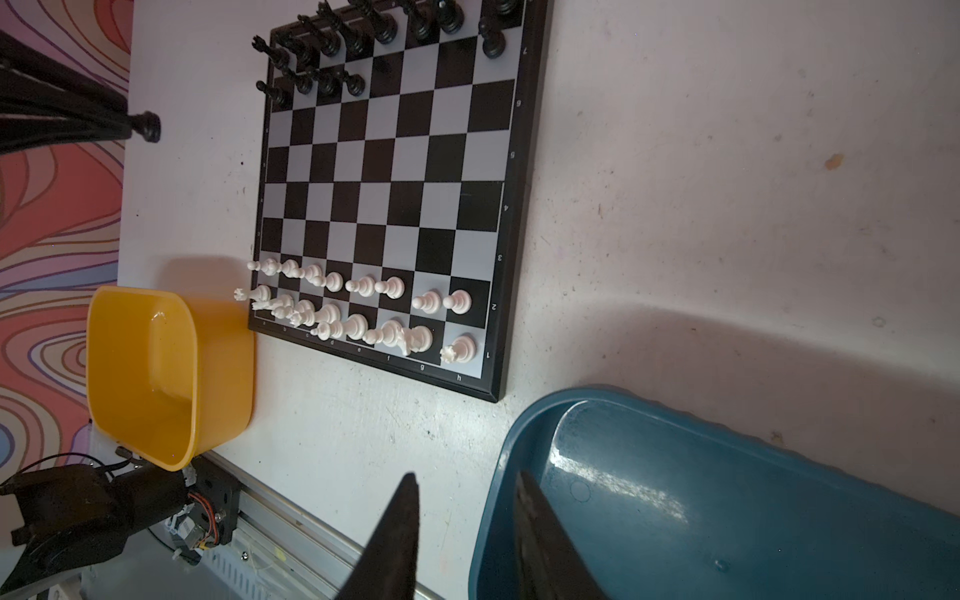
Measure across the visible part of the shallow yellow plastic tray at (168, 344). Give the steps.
True size ~ 20.9 cm
Edge pixels: (166, 468), (172, 293)
Size in the image = sqrt((172 - 166)**2 + (468 - 293)**2) = 175 px
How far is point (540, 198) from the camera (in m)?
0.23
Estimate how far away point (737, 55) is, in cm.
18.8
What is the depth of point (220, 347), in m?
0.33
